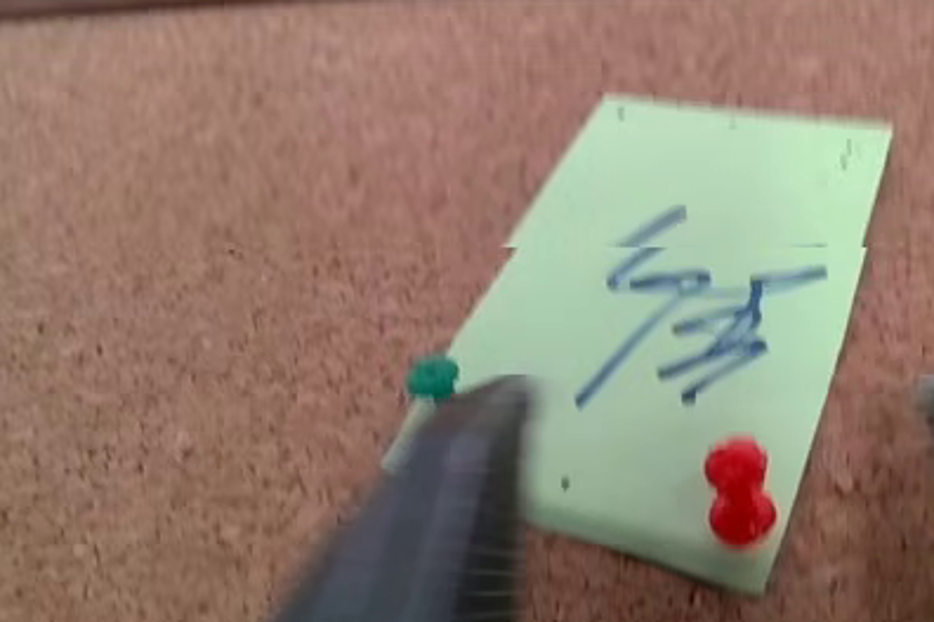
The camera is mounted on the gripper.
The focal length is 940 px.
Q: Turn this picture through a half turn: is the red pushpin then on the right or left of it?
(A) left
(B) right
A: A
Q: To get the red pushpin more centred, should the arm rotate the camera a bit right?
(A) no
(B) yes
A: B
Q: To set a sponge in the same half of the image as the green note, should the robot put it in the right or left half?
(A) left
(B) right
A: B
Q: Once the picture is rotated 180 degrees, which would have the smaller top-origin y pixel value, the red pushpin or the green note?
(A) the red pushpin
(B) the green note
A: A
